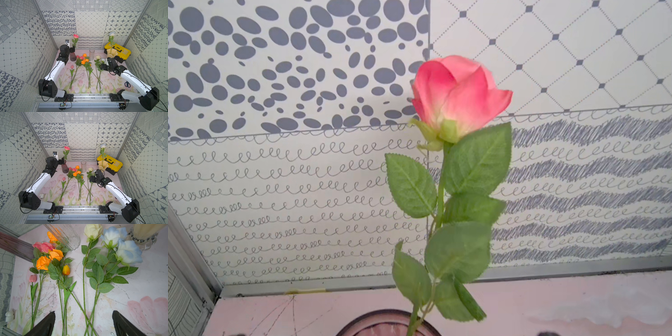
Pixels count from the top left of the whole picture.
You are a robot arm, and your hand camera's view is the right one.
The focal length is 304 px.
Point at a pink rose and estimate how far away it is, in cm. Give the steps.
Pixel: (456, 92)
Endpoints: (417, 114), (491, 74)
Size in the image = sqrt((491 - 417)^2 + (114 - 74)^2) = 84 px
True size ≈ 5.6 cm
Depth = focal length * true size / size in the image = 304 * 5.6 / 84 = 20.3 cm
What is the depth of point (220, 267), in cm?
52.7
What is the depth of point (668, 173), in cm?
43.6
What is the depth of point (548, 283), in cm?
49.5
